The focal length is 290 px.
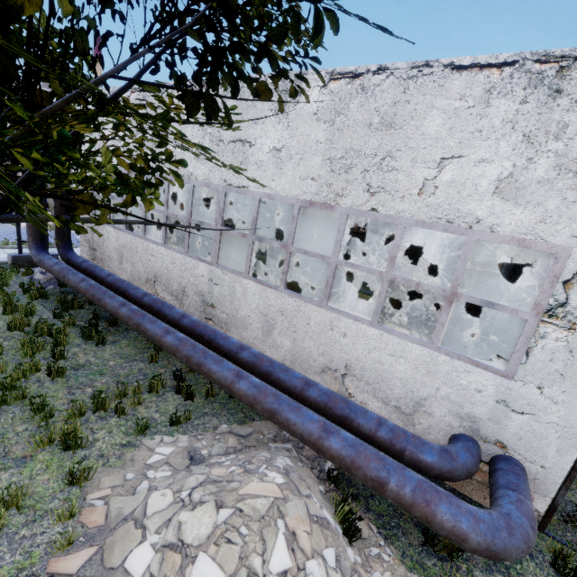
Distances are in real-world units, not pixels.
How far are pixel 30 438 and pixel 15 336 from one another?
441 centimetres

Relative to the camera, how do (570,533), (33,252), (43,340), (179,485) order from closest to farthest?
(179,485), (570,533), (43,340), (33,252)

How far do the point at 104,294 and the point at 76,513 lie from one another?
6400mm

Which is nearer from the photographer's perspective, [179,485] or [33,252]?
[179,485]

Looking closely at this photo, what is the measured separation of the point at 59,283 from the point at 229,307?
8.26m

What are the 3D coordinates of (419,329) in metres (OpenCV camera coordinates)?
(6.84, 2.14, 15.04)

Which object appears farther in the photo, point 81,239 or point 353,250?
point 353,250

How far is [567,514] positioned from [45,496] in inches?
374

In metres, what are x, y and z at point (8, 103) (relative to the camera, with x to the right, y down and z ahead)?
(-2.42, -1.60, 2.49)

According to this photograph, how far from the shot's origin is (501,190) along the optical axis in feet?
16.4

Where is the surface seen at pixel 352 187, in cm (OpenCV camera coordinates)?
(143, -223, 641)

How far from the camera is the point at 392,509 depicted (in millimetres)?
5375

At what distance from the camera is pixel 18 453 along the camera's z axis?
5105mm

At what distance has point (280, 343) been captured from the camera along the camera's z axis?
8125 millimetres

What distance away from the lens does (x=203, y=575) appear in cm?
330

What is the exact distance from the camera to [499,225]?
5.07 metres

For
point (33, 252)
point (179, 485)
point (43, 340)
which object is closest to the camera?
point (179, 485)

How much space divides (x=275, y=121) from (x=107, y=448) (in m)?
8.09

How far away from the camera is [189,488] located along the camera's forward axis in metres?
4.41

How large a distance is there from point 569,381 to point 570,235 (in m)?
2.43

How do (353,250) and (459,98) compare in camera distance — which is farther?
(353,250)

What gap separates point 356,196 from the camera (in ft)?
21.0

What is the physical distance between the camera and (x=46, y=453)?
520cm
